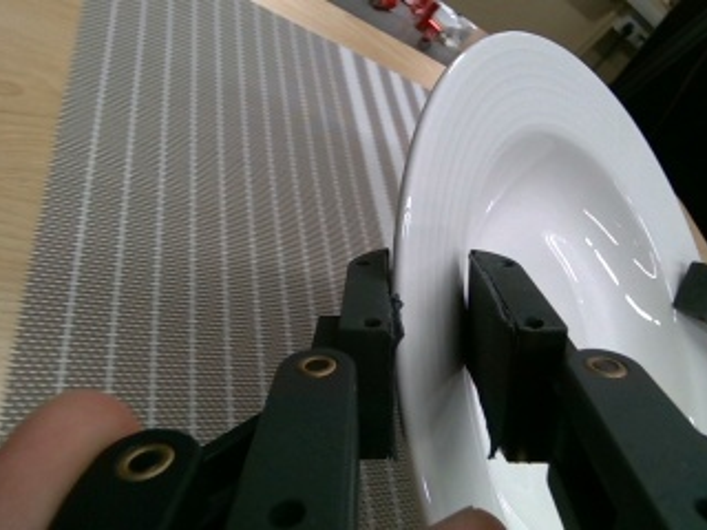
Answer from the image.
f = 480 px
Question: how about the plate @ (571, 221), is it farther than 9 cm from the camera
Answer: yes

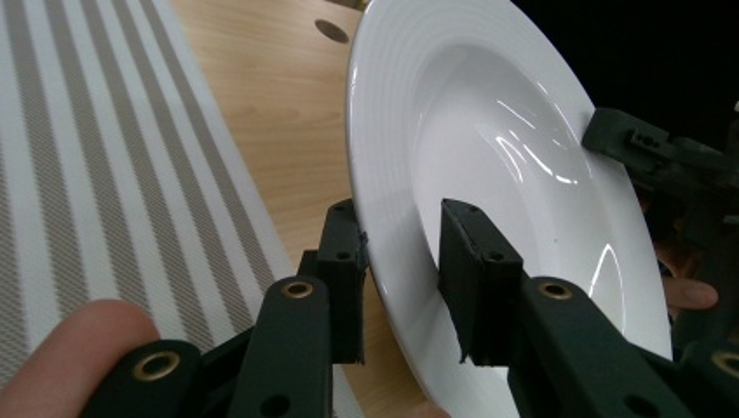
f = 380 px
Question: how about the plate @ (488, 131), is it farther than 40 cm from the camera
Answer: no

